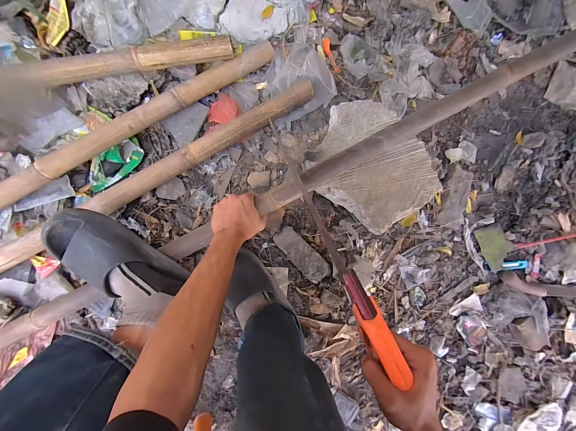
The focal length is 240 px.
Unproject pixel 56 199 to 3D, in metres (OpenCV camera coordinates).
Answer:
(-0.523, -0.036, 0.549)

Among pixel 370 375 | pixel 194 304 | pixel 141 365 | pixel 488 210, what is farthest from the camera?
pixel 488 210

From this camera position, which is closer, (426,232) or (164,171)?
(164,171)

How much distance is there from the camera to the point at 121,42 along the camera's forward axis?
569 mm

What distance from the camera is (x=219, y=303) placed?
14.07 inches

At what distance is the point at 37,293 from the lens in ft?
1.76

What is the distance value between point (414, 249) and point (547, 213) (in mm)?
400

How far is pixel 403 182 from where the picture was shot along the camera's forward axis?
1.823ft

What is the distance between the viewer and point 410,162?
1.866 feet

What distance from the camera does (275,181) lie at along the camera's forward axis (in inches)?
24.05

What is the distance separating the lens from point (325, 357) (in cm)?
61.1

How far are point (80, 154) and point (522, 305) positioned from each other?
1.13 metres

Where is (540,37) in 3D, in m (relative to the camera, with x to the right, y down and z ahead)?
(0.696, -0.491, 0.669)

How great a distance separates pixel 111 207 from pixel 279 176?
0.38 meters

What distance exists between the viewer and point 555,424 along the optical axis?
0.69 meters

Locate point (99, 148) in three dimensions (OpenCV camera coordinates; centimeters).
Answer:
(-40.7, -14.5, 52.5)

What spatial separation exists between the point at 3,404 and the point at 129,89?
0.60 metres

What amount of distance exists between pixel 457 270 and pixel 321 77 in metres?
0.62

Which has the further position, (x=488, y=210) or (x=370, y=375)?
(x=488, y=210)

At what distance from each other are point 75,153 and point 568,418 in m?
1.47

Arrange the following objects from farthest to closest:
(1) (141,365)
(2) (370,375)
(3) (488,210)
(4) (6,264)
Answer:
1. (3) (488,210)
2. (4) (6,264)
3. (2) (370,375)
4. (1) (141,365)

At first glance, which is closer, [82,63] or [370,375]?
[370,375]

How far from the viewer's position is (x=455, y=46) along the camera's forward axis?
25.53 inches
